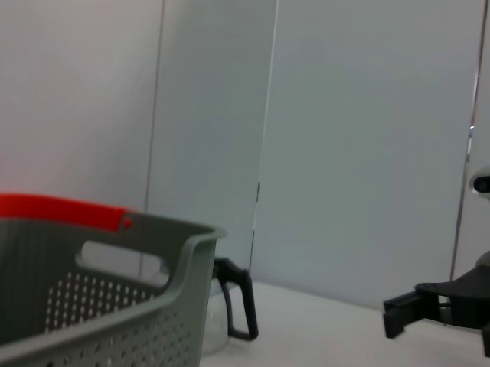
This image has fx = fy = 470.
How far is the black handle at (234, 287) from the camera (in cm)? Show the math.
True size ≈ 10.8 cm
Endpoints: (228, 259), (247, 340)
Apparent size = √((247 − 228)² + (340 − 259)²) = 83 px
Depth = focal length × true size ÷ apparent size = 470 × 10.8 ÷ 83 = 61.2 cm
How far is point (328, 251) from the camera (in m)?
0.932
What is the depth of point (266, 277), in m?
0.995
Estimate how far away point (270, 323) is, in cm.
74.2
